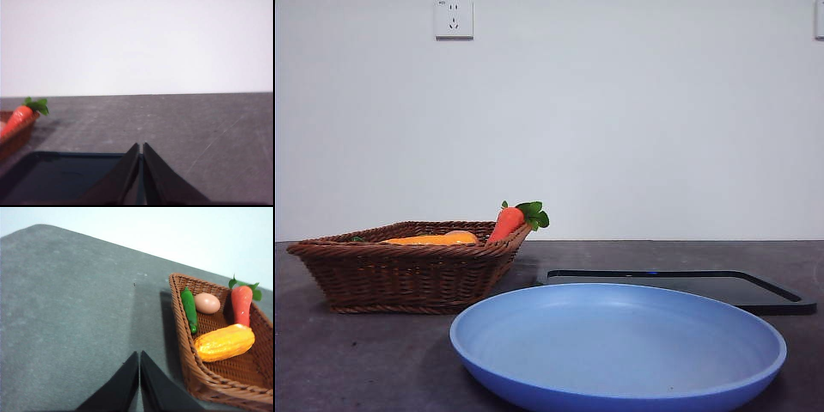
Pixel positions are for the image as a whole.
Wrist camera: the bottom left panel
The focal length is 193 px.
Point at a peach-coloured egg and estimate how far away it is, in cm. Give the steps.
Position in the image: (206, 303)
Opposite edges: (207, 293), (207, 313)
Apparent span = 313 − 293 = 20 px
Real span ≈ 4.5 cm
Depth = focal length × real span / apparent span = 193 × 4.5 / 20 = 43.4 cm
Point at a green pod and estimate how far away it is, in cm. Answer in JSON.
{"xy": [189, 308], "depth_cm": 37.0}
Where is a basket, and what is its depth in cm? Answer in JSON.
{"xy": [184, 335], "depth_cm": 25.3}
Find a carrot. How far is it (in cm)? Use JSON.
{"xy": [241, 305], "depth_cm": 39.8}
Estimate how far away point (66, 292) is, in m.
0.37
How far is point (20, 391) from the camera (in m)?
0.20
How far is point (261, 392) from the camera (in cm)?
20.9
